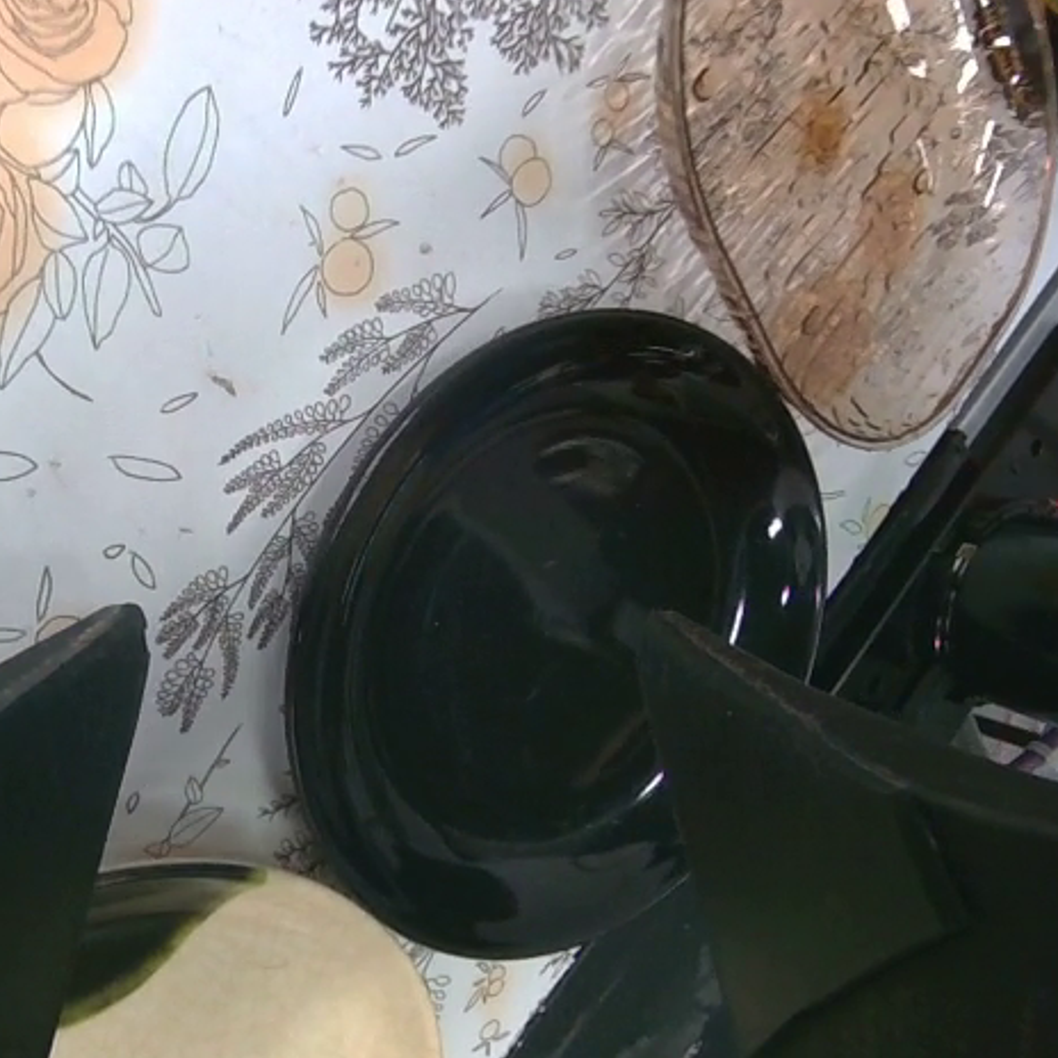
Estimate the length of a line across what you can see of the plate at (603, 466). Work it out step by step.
Physical span ~ 14.5 cm
Edges: (369, 909), (726, 344)
Span in the image = sqrt((726 - 369)**2 + (909 - 344)**2) = 668 px
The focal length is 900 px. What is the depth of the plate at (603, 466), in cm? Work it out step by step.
Depth = focal length * physical span / span in the image = 900 * 14.5 / 668 = 19.5 cm
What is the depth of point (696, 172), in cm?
20.0
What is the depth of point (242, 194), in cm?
16.4
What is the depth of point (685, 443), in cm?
21.3
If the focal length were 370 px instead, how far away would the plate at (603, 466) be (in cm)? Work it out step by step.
Depth = focal length * physical span / span in the image = 370 * 14.5 / 668 = 8.0 cm
